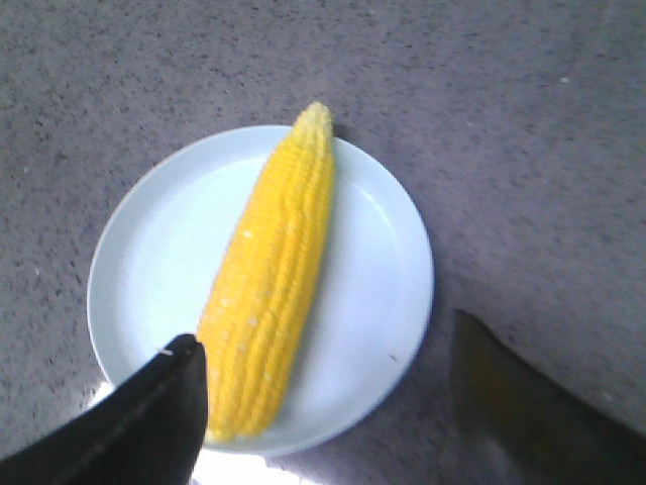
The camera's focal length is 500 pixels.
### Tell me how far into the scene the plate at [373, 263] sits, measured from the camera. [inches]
11 in from the camera.

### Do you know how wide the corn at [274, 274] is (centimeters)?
Approximately 5 cm.

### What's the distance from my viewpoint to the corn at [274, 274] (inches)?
Somewhere near 9 in.

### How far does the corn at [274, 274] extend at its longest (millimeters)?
179 mm, roughly.

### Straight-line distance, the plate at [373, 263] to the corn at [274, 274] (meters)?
It's about 0.07 m.

